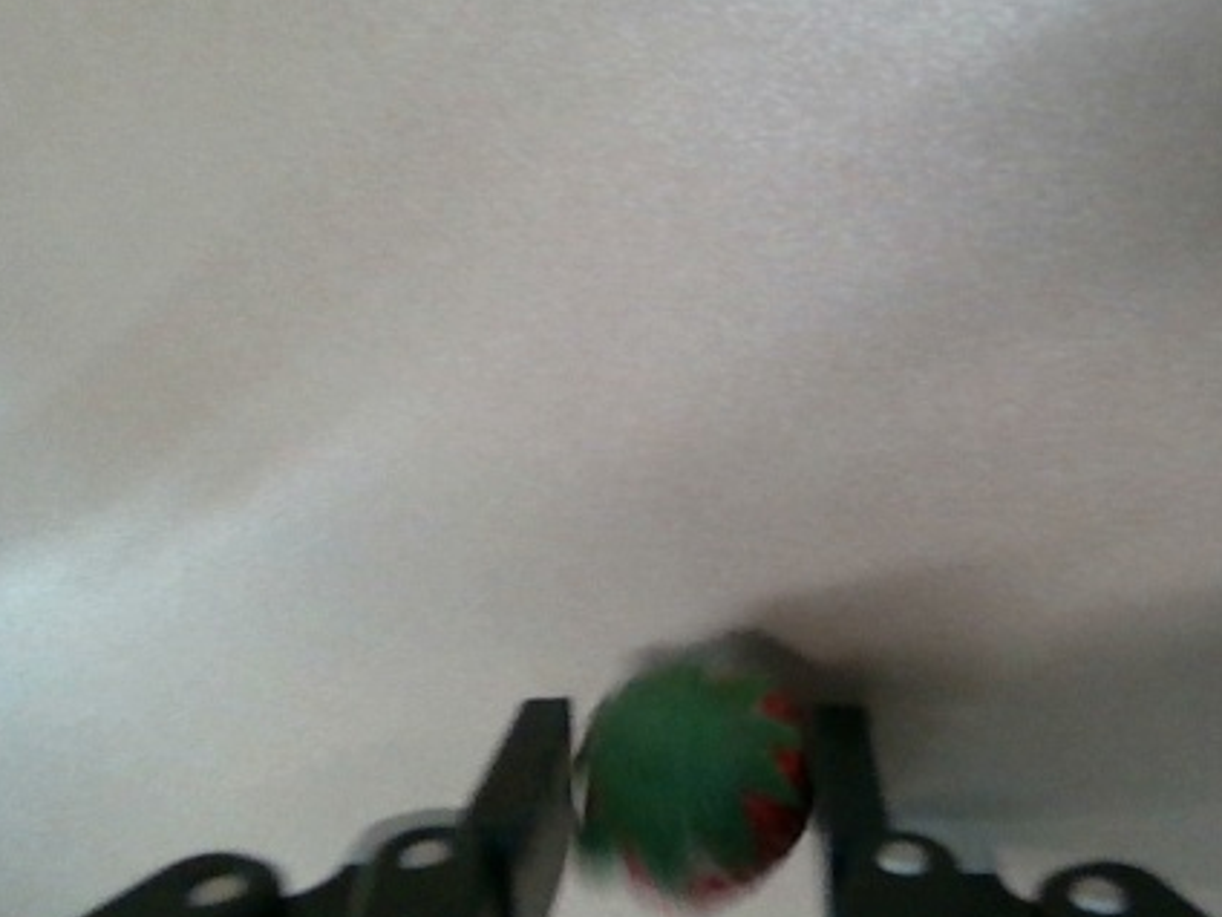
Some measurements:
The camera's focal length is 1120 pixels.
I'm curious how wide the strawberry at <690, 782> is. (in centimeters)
Around 2.9 centimeters, I'd say.
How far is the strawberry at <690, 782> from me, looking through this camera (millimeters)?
Around 132 millimeters.
